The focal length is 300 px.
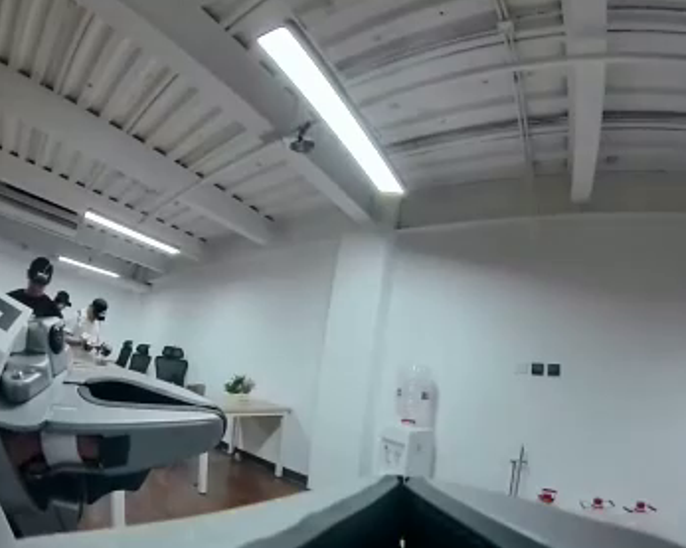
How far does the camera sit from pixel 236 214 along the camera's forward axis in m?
3.246

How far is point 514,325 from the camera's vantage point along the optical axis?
5.943 ft

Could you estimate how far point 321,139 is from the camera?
2.073 metres

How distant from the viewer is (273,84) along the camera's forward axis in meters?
1.779

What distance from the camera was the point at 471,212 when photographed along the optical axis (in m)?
2.220

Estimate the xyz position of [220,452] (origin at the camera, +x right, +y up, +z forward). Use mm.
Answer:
(-1460, -1912, 2930)

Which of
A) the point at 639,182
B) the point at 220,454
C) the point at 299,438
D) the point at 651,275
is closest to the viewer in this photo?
the point at 651,275

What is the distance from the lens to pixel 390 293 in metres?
2.453

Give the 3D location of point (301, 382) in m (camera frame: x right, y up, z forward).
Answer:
(-0.415, -1.006, 2.692)

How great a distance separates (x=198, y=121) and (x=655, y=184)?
338.2 cm

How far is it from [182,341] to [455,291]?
391.4 cm

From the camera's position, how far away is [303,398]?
2.628 meters

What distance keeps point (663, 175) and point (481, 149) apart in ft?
4.614

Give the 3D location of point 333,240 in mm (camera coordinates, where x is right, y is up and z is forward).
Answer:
(-100, 334, 3006)

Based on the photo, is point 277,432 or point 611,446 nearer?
point 611,446

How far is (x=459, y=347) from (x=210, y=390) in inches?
121.16

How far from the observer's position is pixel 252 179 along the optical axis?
113.35 inches

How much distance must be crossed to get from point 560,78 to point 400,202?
1.592m

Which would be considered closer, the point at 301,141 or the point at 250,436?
the point at 301,141

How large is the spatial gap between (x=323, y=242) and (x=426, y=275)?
1.190 metres

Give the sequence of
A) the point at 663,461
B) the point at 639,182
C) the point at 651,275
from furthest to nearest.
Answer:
the point at 639,182 → the point at 651,275 → the point at 663,461

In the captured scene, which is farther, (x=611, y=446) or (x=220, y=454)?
(x=220, y=454)

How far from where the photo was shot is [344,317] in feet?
7.894
